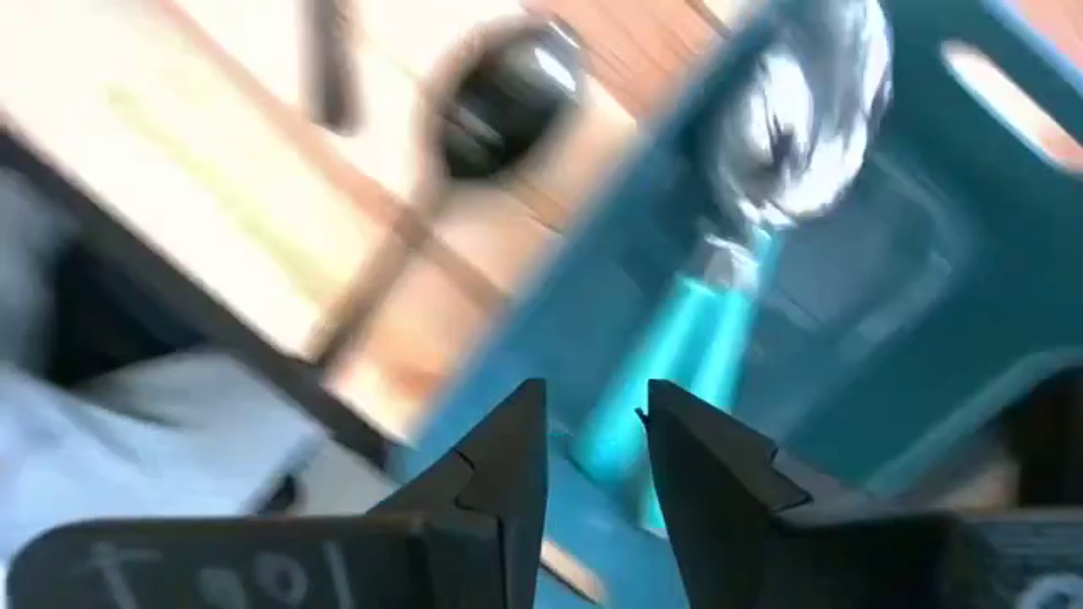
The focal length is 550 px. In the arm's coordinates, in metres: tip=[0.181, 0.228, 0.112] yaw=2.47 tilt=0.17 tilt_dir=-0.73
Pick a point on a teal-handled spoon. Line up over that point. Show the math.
Teal-handled spoon: pixel (755, 220)
Spot straight below the gripper: (629, 248)
Offset right in the picture ≈ 0.043 m
Offset up in the picture ≈ 0.017 m
Picture right, in the arm's axes = (cos(yaw), sin(yaw)) = (cos(2.47), sin(2.47)) = (-0.783, 0.622)
Picture up, in the arm's axes = (-sin(yaw), cos(yaw)) = (-0.622, -0.783)
Move = offset right × picture right + offset up × picture up = 0.043 × (-0.783, 0.622) + 0.017 × (-0.622, -0.783) = (-0.044, 0.013) m
Goal = tip + move = (0.181, 0.228) + (-0.044, 0.013) = (0.137, 0.241) m
Length of the move = √((-0.044)² + 0.013²) = 0.046 m
Lined up to begin with (within 0.02 m)? 0.046 ≥ 0.02, so no
